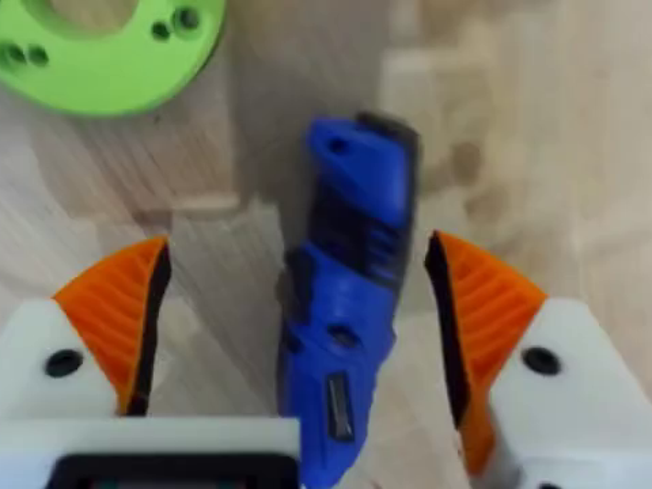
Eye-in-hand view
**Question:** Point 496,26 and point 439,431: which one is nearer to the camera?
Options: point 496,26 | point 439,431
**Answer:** point 496,26

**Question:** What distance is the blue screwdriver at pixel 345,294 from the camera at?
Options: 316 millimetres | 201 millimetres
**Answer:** 201 millimetres

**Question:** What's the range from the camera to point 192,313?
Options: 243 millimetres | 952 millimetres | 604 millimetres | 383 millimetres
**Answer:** 243 millimetres

